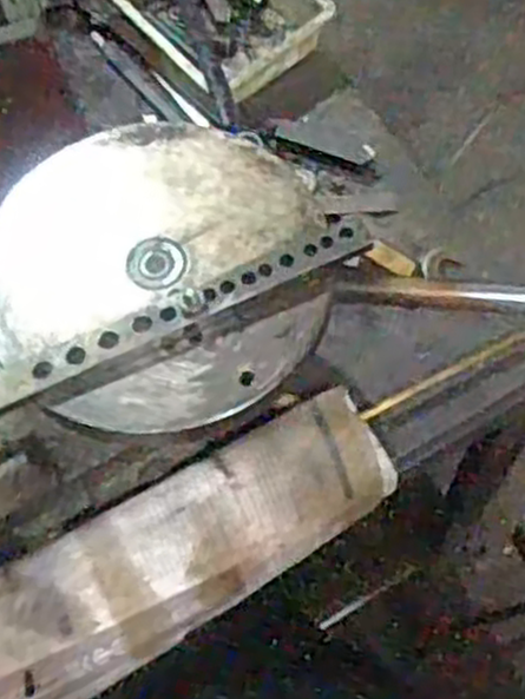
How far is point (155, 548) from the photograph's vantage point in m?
0.563

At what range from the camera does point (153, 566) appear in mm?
563

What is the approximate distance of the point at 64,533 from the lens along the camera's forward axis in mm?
555

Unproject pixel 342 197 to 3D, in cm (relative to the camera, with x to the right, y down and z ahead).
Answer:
(6.0, -11.4, 67.9)

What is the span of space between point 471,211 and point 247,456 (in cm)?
114.0

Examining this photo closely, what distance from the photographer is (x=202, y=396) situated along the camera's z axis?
0.476 metres

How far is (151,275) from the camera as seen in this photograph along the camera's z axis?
1.662 feet

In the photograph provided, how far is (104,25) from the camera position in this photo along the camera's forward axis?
2.516 ft

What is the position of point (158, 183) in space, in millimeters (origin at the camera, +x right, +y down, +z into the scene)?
(-60, -96, 528)

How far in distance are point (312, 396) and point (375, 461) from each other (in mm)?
59

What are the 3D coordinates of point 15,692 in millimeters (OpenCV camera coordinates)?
(-148, 206, 564)

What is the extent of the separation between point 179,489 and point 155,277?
0.449 ft

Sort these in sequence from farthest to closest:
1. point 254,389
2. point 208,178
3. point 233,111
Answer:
point 233,111 > point 208,178 > point 254,389

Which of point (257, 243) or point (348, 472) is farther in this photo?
point (348, 472)

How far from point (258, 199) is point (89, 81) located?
11.97 inches

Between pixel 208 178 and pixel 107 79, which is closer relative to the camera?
pixel 208 178

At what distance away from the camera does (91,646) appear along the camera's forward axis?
567mm

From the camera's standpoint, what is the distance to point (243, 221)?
51.6cm

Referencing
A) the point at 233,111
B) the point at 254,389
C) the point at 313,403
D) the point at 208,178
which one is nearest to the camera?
the point at 254,389

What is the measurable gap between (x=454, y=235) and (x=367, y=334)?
102.7cm

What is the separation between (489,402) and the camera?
24.58 inches

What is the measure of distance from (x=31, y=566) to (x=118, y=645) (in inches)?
3.00

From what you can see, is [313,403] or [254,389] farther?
[313,403]
